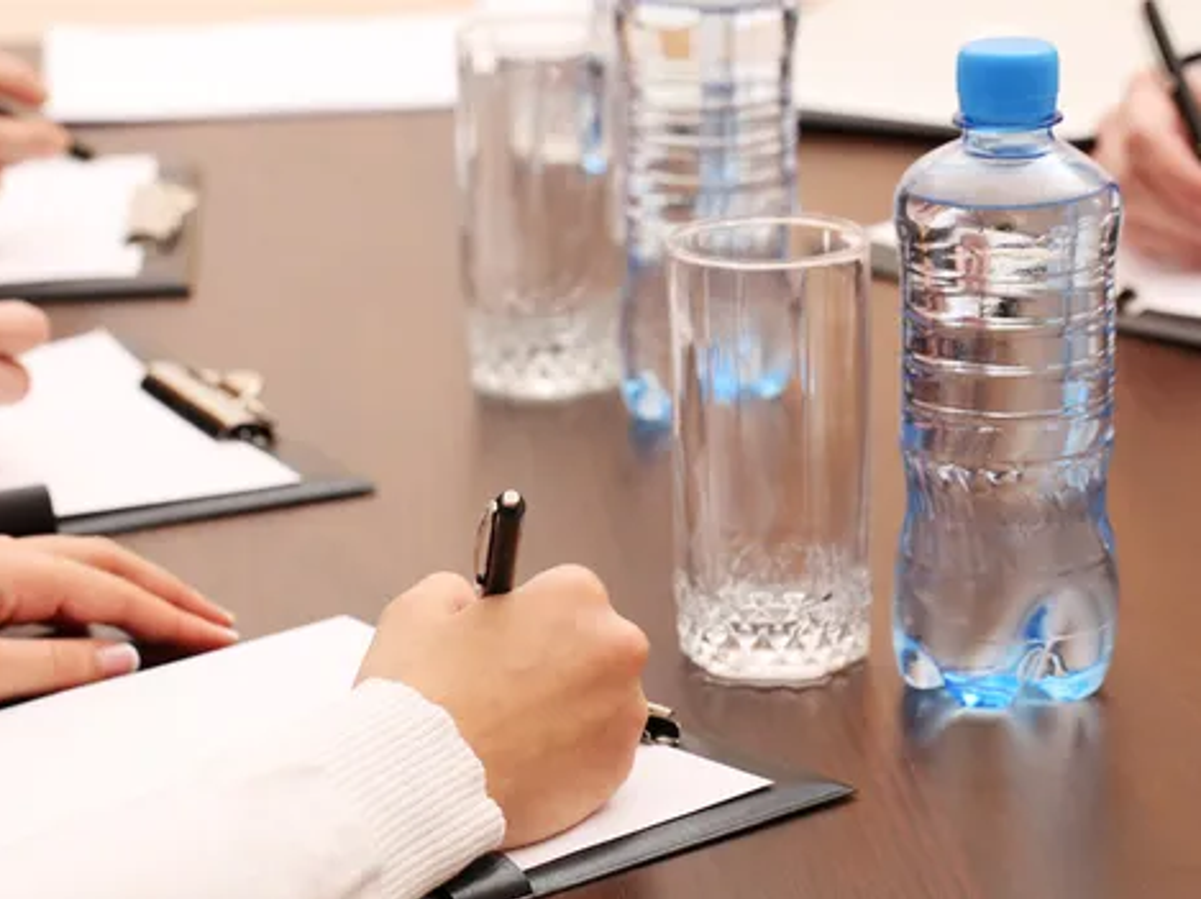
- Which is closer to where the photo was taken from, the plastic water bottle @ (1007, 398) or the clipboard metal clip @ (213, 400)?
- the plastic water bottle
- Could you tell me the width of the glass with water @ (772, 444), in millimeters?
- about 60 mm
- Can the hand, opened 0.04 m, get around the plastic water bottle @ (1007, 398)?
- nope
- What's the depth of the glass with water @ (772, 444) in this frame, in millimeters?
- about 1141 mm
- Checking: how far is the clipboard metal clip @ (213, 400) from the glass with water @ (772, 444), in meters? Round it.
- about 0.33 m
